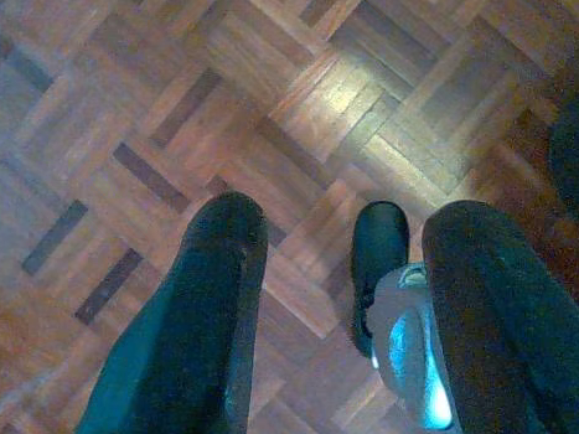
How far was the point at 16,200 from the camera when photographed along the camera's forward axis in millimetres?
674

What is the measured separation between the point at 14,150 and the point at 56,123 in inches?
2.67

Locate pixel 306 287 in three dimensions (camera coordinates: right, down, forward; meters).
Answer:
(0.022, 0.089, 0.649)

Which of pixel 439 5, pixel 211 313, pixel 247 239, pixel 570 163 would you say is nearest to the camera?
pixel 211 313

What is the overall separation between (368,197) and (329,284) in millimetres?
121

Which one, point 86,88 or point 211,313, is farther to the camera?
point 86,88

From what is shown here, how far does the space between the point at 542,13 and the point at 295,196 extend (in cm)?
38.5

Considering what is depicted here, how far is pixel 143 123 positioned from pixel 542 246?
0.53 m

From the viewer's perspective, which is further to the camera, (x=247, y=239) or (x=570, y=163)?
(x=570, y=163)

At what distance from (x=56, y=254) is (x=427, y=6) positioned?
57.3cm

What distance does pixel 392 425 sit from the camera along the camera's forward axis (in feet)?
2.13

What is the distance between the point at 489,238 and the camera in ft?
0.27

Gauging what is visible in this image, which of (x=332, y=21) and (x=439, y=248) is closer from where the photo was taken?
(x=439, y=248)

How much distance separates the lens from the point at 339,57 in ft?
2.06

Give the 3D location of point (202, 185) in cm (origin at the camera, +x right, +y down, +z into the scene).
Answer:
(-11.1, -4.1, 65.1)

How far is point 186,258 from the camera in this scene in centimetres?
7.5

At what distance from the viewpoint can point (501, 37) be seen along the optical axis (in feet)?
2.01

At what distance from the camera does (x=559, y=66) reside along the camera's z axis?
23.94 inches

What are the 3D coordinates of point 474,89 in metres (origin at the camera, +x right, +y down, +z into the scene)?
(0.232, -0.160, 0.619)

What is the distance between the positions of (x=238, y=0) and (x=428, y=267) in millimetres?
607

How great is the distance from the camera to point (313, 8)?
626 mm

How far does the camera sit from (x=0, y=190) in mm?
676

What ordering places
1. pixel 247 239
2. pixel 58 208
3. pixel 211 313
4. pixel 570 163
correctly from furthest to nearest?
pixel 58 208
pixel 570 163
pixel 247 239
pixel 211 313
